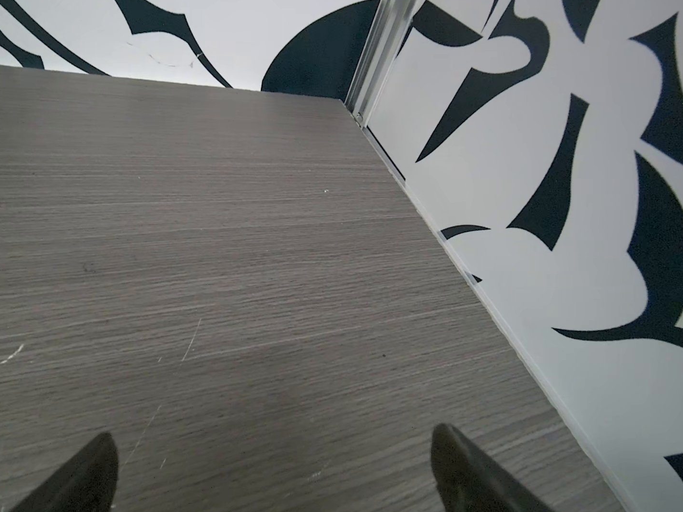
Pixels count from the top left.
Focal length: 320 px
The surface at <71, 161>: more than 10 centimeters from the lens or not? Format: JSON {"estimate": true}
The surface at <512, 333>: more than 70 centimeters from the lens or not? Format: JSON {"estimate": false}
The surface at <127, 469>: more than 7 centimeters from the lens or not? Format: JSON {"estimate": true}
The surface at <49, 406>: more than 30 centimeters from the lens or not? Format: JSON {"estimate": false}
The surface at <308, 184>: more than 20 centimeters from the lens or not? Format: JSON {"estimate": true}
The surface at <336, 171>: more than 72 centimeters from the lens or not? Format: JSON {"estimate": false}
